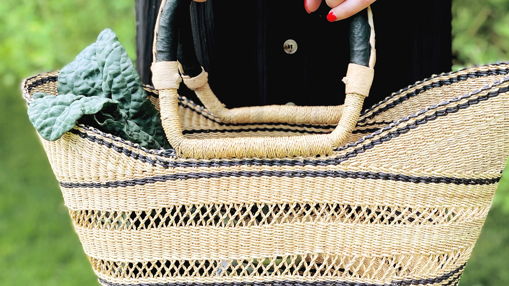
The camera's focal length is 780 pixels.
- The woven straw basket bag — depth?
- 62.6 centimetres
